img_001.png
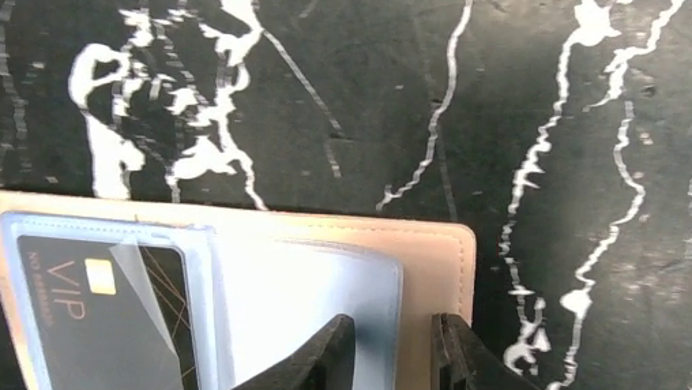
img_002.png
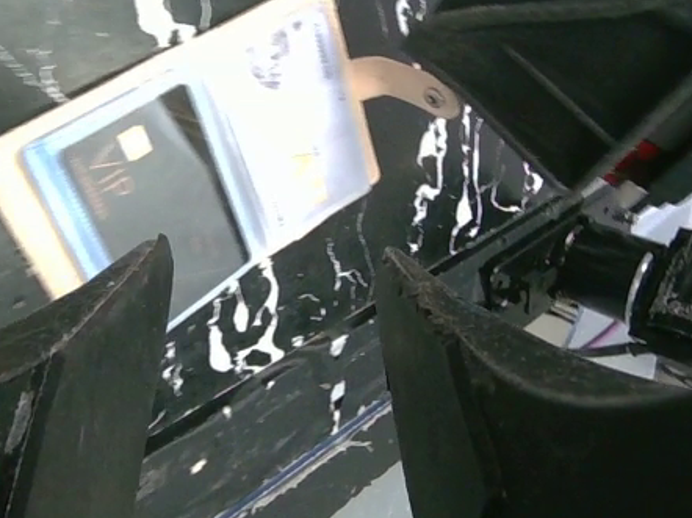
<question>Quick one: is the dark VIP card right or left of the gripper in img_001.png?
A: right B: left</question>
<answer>B: left</answer>
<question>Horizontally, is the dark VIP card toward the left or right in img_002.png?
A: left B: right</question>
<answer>A: left</answer>
